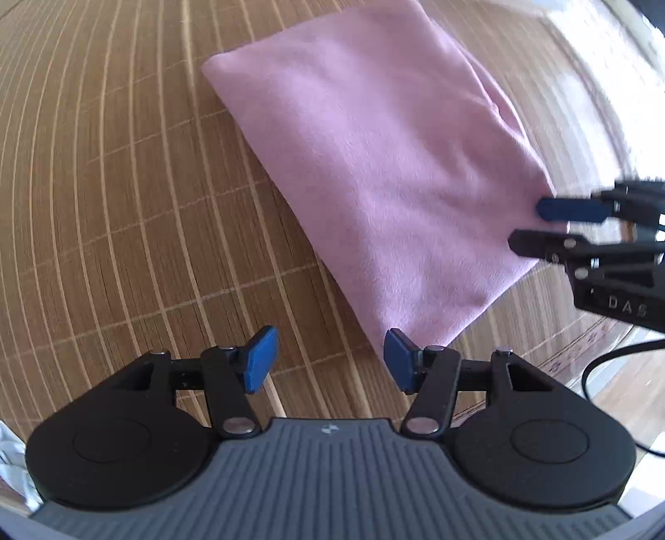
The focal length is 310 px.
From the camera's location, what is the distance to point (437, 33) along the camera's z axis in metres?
0.196

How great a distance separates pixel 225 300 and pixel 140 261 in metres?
0.066

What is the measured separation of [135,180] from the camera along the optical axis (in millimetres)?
180

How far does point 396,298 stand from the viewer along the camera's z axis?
18.6 centimetres

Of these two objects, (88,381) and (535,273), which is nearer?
(88,381)

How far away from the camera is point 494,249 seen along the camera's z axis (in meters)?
0.203

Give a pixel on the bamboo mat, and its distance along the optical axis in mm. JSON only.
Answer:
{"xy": [104, 187], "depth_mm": 176}

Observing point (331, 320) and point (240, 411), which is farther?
point (331, 320)

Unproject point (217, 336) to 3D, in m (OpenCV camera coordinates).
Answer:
(-0.072, 0.045, 0.181)

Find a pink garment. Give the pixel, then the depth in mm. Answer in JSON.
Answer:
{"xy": [374, 166], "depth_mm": 190}

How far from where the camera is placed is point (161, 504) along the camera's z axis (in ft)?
0.115

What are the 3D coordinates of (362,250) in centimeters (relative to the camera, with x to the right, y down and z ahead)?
(1.6, -0.8, 18.3)

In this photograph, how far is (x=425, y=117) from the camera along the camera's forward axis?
0.670 ft

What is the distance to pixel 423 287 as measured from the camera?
0.633ft

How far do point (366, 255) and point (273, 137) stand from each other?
9.5 cm

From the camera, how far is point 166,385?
7.2 centimetres

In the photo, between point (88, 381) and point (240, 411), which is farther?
point (88, 381)

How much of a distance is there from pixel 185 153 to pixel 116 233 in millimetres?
73

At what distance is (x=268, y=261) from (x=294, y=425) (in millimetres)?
137
